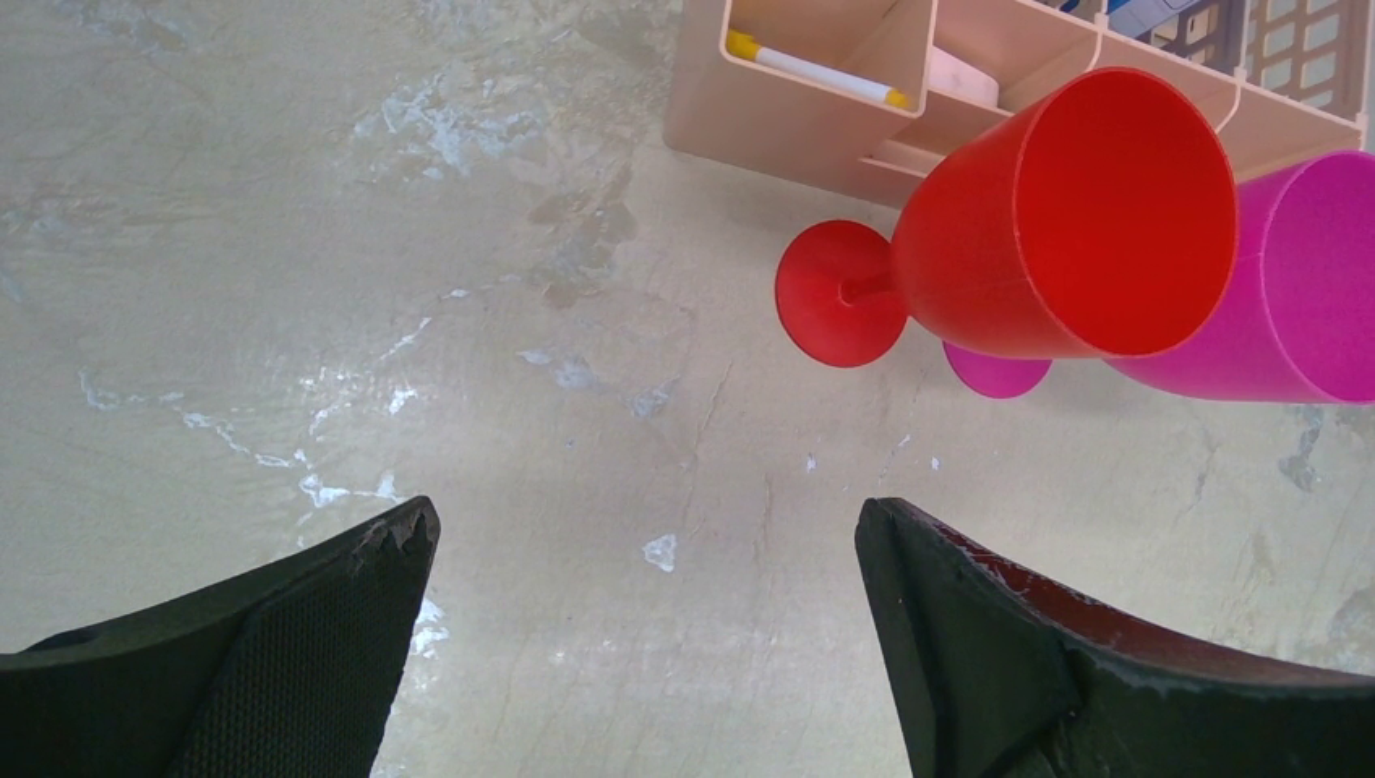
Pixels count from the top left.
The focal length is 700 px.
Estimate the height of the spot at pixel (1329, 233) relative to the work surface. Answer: 14.5 cm
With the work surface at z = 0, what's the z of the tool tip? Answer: 17.2 cm
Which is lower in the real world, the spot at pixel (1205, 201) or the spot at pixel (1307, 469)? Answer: the spot at pixel (1307, 469)
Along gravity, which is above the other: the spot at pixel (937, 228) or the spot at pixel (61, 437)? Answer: the spot at pixel (937, 228)
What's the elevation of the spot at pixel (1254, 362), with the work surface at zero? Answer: 15.5 cm
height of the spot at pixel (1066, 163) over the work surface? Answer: 12.7 cm
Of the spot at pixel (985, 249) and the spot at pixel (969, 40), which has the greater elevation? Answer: the spot at pixel (985, 249)
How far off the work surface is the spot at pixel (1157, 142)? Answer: 15.3 cm
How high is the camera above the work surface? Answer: 31.7 cm
